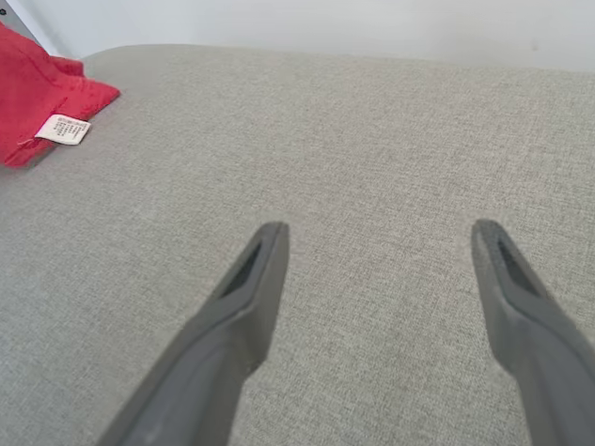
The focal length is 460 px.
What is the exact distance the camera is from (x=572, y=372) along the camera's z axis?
66 mm

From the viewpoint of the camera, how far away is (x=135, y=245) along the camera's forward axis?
0.273 meters

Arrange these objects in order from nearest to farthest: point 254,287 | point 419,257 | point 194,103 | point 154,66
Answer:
point 254,287 → point 419,257 → point 194,103 → point 154,66

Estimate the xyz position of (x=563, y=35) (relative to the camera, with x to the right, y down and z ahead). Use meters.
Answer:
(0.245, -0.175, 0.375)

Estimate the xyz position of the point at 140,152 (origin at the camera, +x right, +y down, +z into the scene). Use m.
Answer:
(-0.106, -0.049, 0.339)

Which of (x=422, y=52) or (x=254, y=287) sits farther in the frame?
(x=422, y=52)

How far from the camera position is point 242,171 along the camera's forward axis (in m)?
0.284

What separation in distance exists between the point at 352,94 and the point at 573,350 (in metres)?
0.265

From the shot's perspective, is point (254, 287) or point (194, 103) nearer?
point (254, 287)

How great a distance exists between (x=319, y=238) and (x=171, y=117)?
19.2cm

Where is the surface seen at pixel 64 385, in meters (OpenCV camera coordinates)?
(-0.102, 0.072, 0.232)

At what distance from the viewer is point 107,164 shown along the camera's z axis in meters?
0.341

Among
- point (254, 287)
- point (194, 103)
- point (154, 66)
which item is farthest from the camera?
point (154, 66)

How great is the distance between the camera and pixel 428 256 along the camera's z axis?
0.199 meters

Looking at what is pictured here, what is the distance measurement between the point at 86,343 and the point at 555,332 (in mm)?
223

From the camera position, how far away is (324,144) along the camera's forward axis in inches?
10.91

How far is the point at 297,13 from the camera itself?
545 mm

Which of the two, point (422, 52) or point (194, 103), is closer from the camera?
point (194, 103)

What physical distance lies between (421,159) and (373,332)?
102 mm

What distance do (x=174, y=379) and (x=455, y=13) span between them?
45.5 cm

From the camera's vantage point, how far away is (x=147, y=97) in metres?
0.403

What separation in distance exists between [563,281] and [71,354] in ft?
0.733

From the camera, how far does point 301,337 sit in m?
0.198
